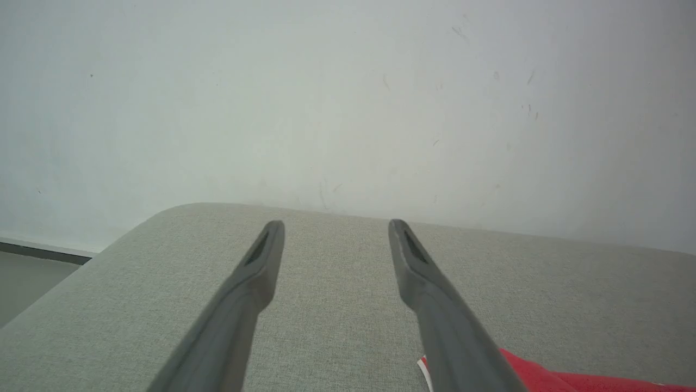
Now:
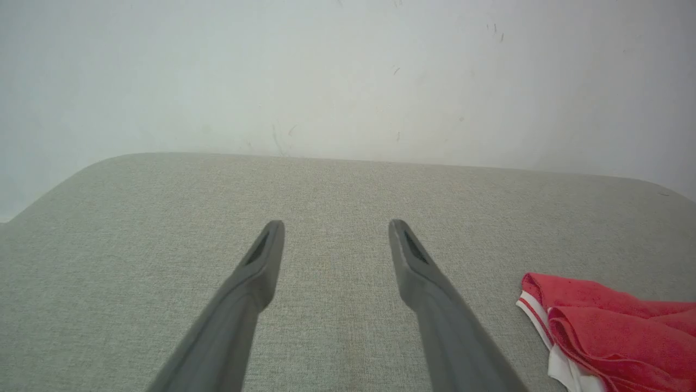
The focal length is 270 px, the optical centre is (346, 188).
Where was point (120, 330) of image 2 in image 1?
hidden
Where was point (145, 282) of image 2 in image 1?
hidden
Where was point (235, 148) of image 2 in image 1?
[284, 201]
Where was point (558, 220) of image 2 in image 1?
[599, 299]
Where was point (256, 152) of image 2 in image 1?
[302, 206]
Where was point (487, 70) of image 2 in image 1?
[523, 144]
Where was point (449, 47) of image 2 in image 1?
[486, 123]
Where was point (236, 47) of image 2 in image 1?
[297, 119]
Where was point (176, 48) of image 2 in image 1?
[248, 117]
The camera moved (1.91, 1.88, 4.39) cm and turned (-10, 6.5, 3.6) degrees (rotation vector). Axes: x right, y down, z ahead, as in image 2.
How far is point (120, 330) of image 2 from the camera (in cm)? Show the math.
Match in image 1: hidden, so can't triangulate
Depth by eye ≈ 19.3 cm
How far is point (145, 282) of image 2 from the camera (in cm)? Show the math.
Match in image 1: hidden, so can't triangulate
Depth by eye ≈ 22.5 cm
